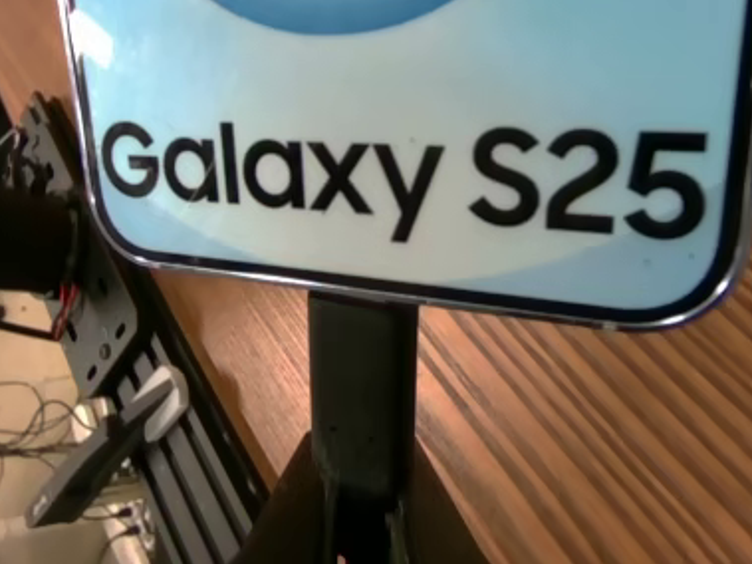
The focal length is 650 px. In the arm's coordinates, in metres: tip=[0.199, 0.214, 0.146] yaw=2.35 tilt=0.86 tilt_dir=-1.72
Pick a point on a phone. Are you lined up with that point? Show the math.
Phone: pixel (423, 62)
Going straight down, the gripper lands at: (624, 409)
Gap right in the image: about 0.032 m (measured parallel to the ground, though from here the point appears left of the landing spot)
Gap up in the image: about 0.040 m
Image right, in the arm's axes = (cos(yaw), sin(yaw)) = (cos(2.35), sin(2.35)) = (-0.703, 0.711)
Image up, in the arm's axes = (-sin(yaw), cos(yaw)) = (-0.711, -0.703)
Move = gap right * image right + gap up * image up = 0.032 * (-0.703, 0.711) + 0.040 * (-0.711, -0.703) = (-0.051, -0.005) m
New position = tip + move = (0.199, 0.214) + (-0.051, -0.005) = (0.148, 0.209) m
Distance to move = sqrt((-0.051)^2 + (-0.005)^2) = 0.051 m
Lined up (within 0.02 m)? 0.051 >= 0.02, so no
